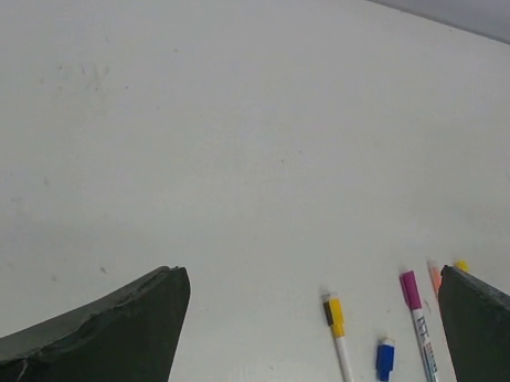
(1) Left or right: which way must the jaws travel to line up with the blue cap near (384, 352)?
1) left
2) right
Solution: 2
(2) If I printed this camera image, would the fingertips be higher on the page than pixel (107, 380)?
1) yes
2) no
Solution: 1
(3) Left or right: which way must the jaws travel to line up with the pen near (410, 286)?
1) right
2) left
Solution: 1
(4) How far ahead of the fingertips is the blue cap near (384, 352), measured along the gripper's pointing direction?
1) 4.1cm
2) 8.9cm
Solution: 2
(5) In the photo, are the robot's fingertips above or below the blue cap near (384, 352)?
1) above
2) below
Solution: 1
